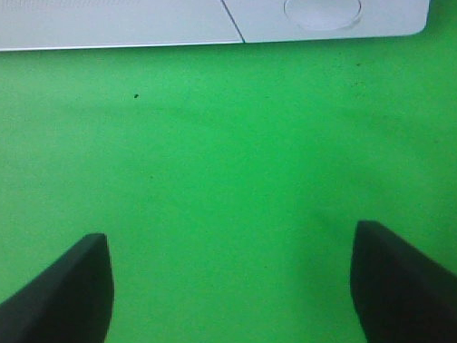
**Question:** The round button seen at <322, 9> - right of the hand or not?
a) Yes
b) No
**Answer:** a

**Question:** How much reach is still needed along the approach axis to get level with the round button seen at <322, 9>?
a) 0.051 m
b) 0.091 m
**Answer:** b

